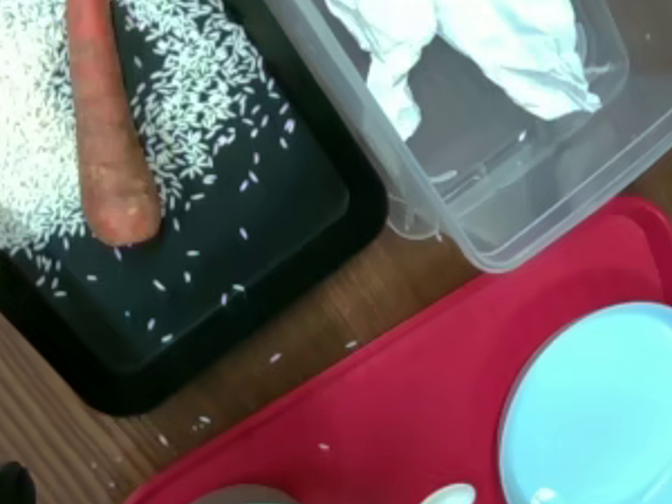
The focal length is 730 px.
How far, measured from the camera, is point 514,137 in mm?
434

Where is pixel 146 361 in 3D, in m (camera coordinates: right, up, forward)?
(-0.103, -0.060, 0.409)

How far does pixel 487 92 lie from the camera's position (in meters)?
0.424

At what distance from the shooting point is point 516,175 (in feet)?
1.415

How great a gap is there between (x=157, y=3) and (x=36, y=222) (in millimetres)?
126

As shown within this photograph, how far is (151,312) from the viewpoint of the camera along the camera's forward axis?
0.404 metres

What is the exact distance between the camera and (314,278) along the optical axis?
1.363 feet

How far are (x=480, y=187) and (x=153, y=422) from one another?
9.17 inches

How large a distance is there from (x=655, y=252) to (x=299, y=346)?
252 mm

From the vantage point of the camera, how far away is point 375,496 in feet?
1.533

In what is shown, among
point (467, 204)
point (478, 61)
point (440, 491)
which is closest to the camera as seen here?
point (478, 61)

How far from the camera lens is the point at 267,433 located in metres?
0.438

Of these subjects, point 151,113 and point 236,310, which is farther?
point 236,310

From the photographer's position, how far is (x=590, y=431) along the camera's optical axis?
1.652 feet

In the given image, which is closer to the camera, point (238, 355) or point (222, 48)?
point (222, 48)

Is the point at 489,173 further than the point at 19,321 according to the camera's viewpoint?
Yes

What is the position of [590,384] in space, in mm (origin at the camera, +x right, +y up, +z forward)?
(177, -92, 494)

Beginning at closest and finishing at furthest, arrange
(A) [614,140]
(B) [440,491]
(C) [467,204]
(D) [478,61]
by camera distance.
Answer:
(A) [614,140] → (D) [478,61] → (C) [467,204] → (B) [440,491]

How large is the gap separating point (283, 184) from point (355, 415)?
0.150 m

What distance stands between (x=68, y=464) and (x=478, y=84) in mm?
316

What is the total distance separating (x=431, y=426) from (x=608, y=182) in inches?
8.04

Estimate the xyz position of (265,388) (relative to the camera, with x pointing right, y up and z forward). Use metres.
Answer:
(-0.040, -0.080, 0.434)

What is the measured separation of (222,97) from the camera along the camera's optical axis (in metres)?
0.390
